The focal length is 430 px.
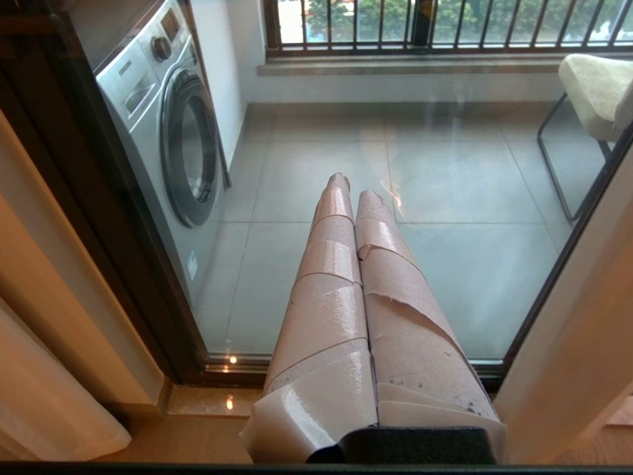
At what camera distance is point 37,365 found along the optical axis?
0.72 metres

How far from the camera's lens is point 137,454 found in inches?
40.90

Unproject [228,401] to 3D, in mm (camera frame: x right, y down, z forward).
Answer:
(-233, 431, 1116)

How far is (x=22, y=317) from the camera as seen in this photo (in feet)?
2.49

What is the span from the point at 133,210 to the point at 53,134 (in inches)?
6.77

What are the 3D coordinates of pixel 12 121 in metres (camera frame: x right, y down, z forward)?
(-0.388, -0.147, 0.542)

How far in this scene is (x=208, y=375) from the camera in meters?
1.12

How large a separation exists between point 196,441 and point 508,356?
804 mm

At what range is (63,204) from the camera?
0.65 m

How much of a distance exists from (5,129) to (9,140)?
0.01m

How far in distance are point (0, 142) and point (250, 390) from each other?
830 millimetres

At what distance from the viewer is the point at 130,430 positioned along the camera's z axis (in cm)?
107.3

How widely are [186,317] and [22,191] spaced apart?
0.47 m

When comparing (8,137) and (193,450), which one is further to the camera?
(193,450)

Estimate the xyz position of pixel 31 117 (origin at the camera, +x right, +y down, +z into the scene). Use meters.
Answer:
(-0.367, -0.154, 0.546)

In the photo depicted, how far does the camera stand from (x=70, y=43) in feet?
1.62

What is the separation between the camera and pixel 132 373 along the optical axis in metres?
0.94

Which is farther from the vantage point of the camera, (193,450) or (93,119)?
(193,450)

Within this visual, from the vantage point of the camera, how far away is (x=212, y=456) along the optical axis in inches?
40.80

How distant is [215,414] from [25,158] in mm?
779
